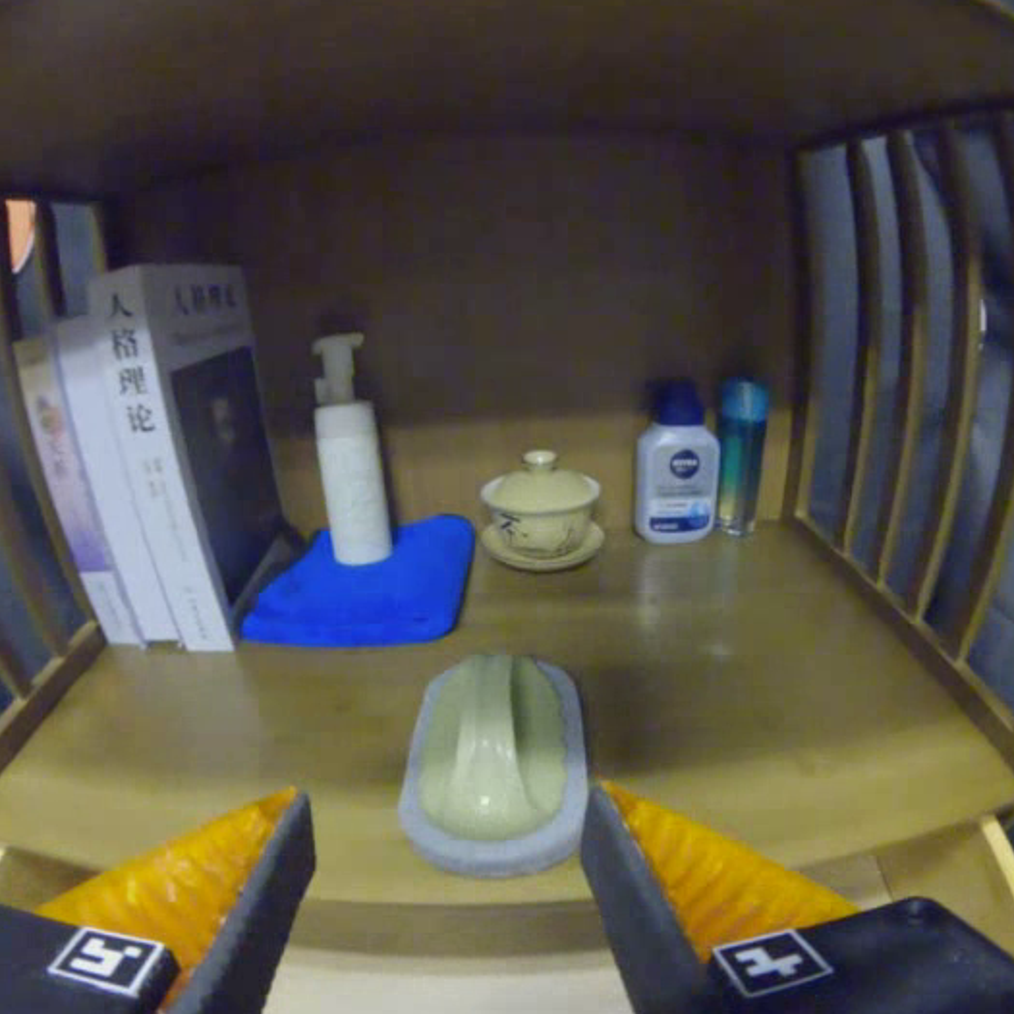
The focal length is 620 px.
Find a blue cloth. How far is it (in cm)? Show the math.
Location: (329, 607)
Edge pixels: (260, 593), (466, 576)
Span in the image = √((466 - 260)² + (593 - 576)²) = 207 px
Physical span ≈ 13.2 cm
Distance from the camera = focal length · physical span / span in the image = 620 · 13.2 / 207 = 39.5 cm
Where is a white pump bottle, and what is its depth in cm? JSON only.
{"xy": [344, 418], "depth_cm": 40.7}
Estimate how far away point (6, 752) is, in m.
0.26
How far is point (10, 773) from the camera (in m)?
0.24
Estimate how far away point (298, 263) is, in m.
0.39
